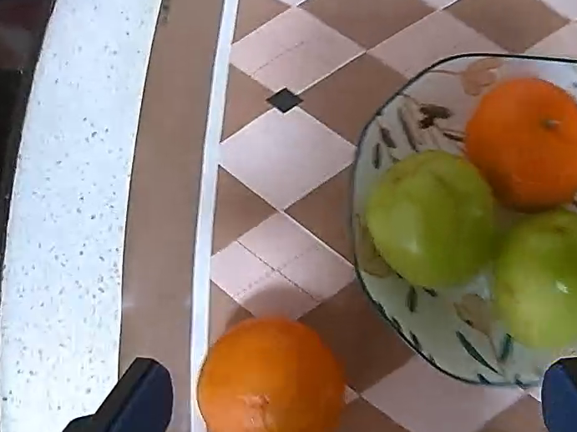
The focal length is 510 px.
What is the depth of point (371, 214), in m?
0.203
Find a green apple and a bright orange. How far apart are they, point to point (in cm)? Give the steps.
Green apple: pixel (432, 208), depth ≈ 18.9 cm
Bright orange: pixel (269, 384), depth ≈ 19.3 cm
Gap in the image plane ≈ 9.3 cm
Depth gap = 19.3 − 18.9 = 0.4 cm
Total distance = √(gap in the image plane² + depth gap²) = √(9.3² + 0.4²) = 9.3 cm
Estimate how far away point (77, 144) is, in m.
0.265
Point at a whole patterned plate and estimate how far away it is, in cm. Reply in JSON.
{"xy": [455, 329], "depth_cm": 22.8}
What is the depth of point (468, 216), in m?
0.193
